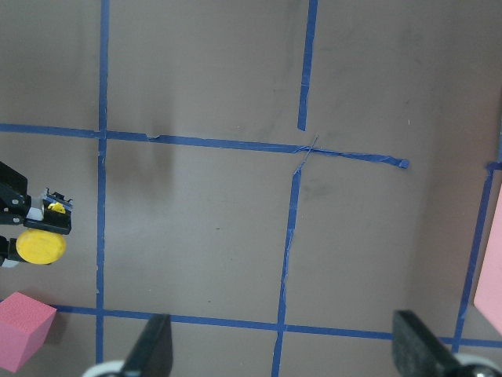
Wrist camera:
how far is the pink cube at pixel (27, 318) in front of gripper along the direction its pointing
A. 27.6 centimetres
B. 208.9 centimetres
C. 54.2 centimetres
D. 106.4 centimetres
A
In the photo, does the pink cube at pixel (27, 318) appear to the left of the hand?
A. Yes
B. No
A
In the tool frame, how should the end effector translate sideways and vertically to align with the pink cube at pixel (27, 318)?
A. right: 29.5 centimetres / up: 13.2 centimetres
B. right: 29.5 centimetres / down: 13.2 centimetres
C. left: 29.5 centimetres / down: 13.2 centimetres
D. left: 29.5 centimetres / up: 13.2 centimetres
C
